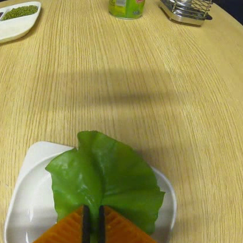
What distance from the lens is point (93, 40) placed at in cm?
25.4

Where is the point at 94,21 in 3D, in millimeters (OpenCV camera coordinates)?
(-40, -195, 280)

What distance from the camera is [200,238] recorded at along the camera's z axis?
144 millimetres

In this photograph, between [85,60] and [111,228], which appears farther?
[85,60]

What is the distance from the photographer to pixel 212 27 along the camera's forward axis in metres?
0.314

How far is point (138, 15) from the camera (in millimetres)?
284

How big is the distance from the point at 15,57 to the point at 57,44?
66 mm

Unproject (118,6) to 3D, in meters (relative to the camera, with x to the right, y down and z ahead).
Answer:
(0.003, -0.219, 0.262)

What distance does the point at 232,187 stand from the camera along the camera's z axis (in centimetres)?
17.4

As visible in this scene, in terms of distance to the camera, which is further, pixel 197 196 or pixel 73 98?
pixel 73 98

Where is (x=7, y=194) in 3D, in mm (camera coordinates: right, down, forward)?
(-108, 80, 148)

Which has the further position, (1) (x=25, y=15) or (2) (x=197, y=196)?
(1) (x=25, y=15)

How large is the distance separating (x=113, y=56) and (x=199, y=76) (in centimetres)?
11.8

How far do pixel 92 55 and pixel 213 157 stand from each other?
0.205 meters

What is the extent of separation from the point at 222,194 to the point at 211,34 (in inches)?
12.09

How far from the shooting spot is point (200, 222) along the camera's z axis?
0.504 ft

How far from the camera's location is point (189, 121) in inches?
8.05

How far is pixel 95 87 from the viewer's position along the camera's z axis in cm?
21.4

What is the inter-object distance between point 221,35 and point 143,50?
7.64 inches

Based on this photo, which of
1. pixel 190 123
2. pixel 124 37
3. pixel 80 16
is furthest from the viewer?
pixel 80 16

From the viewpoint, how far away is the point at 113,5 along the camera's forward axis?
0.265 m

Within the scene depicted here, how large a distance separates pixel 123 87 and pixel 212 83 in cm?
12.4

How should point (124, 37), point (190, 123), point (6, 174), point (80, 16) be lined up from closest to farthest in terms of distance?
point (6, 174), point (190, 123), point (124, 37), point (80, 16)
